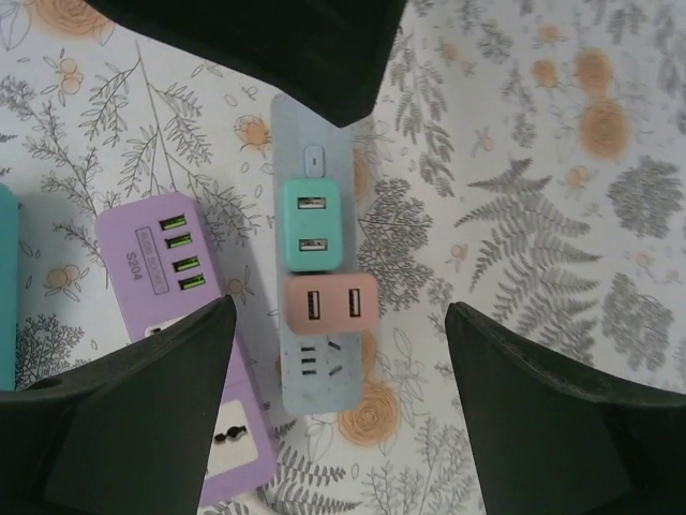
Which direction, right or left, should a viewer glance to move from the purple multi-socket over to the plug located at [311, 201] in this picture? Answer: Right
If the plug and the purple multi-socket swapped places, which one would move leftward in the picture, the plug or the purple multi-socket? Answer: The plug
